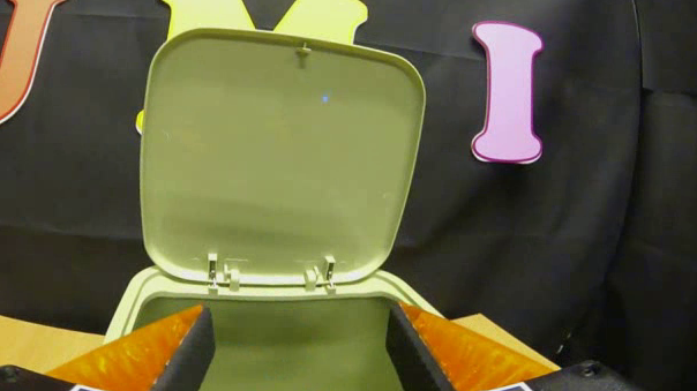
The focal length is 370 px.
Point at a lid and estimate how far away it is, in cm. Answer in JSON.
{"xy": [283, 113], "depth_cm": 22.0}
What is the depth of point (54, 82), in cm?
43.8
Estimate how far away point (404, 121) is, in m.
0.230
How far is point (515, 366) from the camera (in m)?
0.086
